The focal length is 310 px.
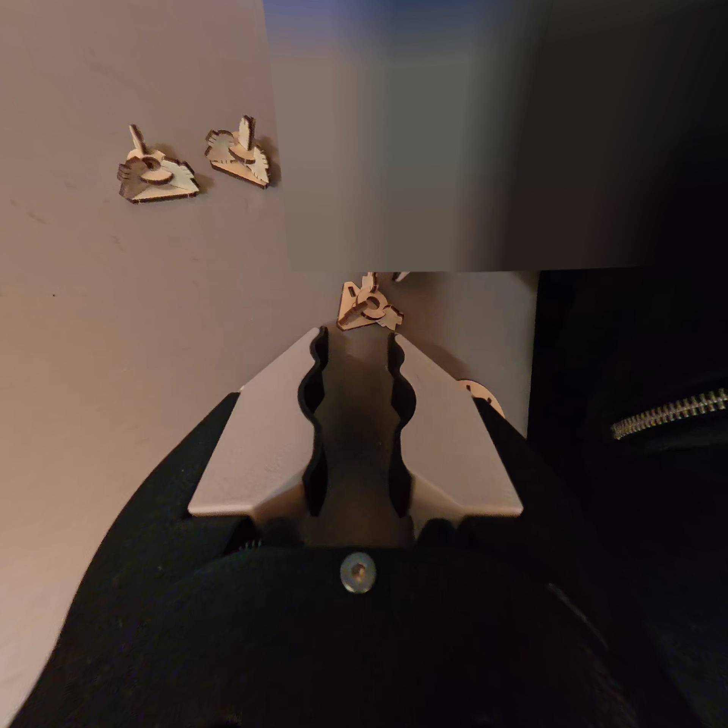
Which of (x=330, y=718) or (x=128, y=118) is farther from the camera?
(x=128, y=118)

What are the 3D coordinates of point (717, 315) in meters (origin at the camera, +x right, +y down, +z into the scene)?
(0.136, -0.019, 0.117)

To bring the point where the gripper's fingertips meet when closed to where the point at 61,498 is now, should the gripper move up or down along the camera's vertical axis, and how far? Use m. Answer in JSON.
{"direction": "down", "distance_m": 0.060}

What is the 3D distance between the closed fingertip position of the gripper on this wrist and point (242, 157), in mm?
108

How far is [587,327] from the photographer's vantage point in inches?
7.12

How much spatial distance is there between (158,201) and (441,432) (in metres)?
0.163

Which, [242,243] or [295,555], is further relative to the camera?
[242,243]

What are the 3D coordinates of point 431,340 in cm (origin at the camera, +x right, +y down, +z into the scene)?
(4.1, -1.4, 18.6)

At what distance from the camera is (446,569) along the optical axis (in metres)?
0.051

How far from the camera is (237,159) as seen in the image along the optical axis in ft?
0.510

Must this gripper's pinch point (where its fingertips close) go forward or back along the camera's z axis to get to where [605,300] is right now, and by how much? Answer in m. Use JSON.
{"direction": "forward", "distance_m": 0.022}

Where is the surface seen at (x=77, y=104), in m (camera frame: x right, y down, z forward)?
(-0.132, -0.120, 0.141)

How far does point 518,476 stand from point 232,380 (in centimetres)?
11.5

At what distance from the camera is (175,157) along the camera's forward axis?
15.3cm

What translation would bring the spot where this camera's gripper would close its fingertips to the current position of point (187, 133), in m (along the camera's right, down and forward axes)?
(-0.092, -0.106, 0.006)

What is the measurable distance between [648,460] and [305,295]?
6.73 inches

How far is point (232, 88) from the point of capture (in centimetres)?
17.9

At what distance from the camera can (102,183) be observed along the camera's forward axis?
0.136 meters

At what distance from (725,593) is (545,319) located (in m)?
0.169

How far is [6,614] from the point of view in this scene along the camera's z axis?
9.1 cm

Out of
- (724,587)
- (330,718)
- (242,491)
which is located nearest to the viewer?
(330,718)

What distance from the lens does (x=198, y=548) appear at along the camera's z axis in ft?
0.186

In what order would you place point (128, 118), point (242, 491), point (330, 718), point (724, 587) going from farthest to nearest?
point (128, 118) → point (724, 587) → point (242, 491) → point (330, 718)

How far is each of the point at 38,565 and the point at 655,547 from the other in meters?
0.216

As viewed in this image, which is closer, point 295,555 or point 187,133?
point 295,555

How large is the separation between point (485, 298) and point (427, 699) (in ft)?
0.698

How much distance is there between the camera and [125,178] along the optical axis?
127 millimetres
